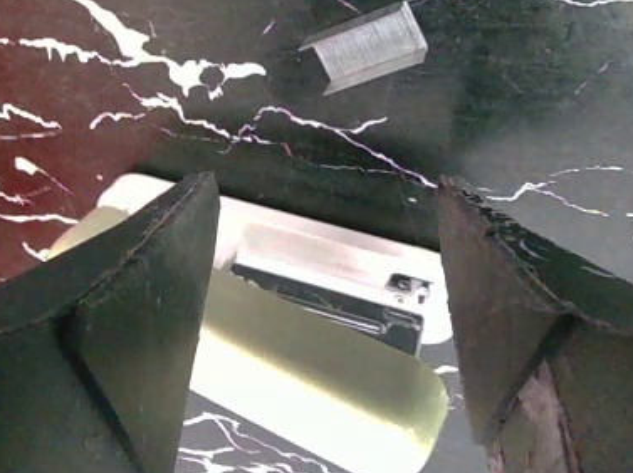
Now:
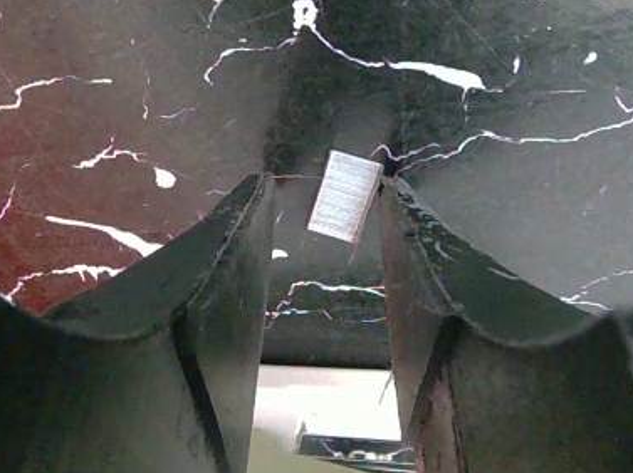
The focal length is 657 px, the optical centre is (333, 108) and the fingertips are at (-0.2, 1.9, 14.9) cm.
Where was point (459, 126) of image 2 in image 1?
out of view
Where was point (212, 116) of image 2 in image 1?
out of view
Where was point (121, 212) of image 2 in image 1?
out of view
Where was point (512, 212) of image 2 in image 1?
[506, 74]
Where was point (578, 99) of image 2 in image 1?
out of view
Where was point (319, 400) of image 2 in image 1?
[259, 233]
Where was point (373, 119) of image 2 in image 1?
out of view
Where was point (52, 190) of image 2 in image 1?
out of view
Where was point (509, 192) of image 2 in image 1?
[509, 50]
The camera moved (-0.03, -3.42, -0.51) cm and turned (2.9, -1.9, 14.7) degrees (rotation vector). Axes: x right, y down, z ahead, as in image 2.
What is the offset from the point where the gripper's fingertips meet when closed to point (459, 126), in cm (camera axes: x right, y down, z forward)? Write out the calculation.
Same point in image 1: out of view, so can't triangulate
Estimated depth ≈ 14.0 cm
Right of the camera = (x - centre x) · depth / focal length = (459 - 333) · 14.0 / 657 = 2.7 cm
Down from the camera = (y - centre y) · depth / focal length = (126 - 108) · 14.0 / 657 = 0.4 cm
From the fingertips = (right, down, depth) - fingertips = (2.7, 0.4, 14.0) - (-0.2, 1.9, 14.9) = (2.9, -1.5, -0.9) cm
Is that point where the fingertips would close? maybe
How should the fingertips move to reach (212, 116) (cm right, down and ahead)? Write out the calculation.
Same point in image 1: out of view, so can't triangulate
Estimated depth ≈ 14.9 cm
Right of the camera = (x - centre x) · depth / focal length = (212 - 333) · 14.9 / 657 = -2.7 cm
Down from the camera = (y - centre y) · depth / focal length = (116 - 108) · 14.9 / 657 = 0.2 cm
From the fingertips = (right, down, depth) - fingertips = (-2.7, 0.2, 14.9) - (-0.2, 1.9, 14.9) = (-2.5, -1.7, 0.0) cm
Is that point where the fingertips would close? maybe
